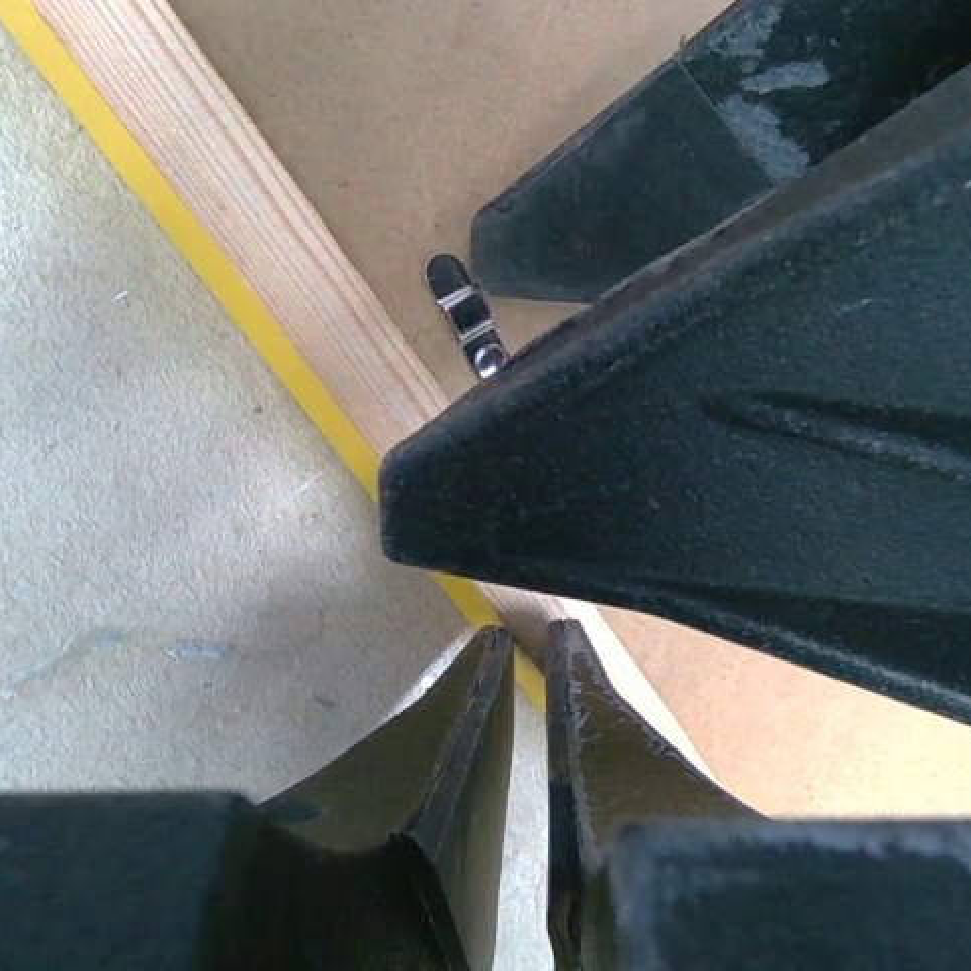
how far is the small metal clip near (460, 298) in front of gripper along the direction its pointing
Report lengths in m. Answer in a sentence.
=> In the gripper's forward direction, the gap from the tips to the small metal clip near (460, 298) measures 0.045 m.
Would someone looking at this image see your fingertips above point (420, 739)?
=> Yes.
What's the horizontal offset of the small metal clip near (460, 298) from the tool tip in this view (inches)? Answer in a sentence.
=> The left-right offset of the small metal clip near (460, 298) with respect to the end effector is 0.5 in left.
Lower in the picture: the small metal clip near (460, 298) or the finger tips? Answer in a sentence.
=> In the picture, the finger tips appear lower than the small metal clip near (460, 298).
